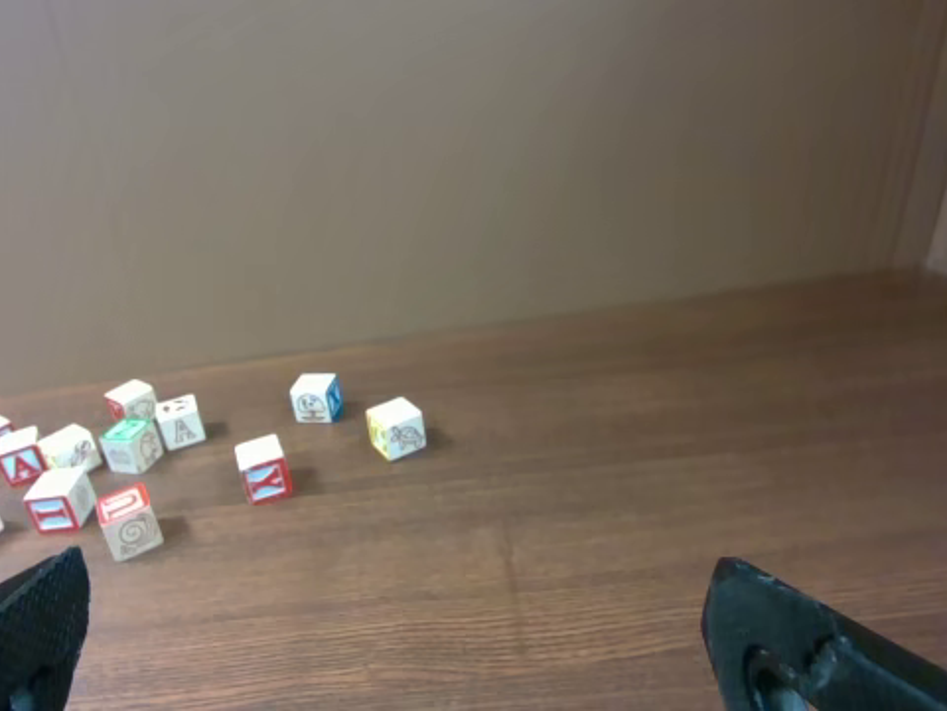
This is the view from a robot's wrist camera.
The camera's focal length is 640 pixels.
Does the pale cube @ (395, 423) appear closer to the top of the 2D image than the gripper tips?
yes
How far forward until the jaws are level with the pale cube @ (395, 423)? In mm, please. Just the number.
317
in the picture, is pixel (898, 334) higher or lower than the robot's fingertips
higher
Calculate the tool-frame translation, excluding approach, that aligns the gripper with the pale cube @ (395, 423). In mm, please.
left: 3; down: 159
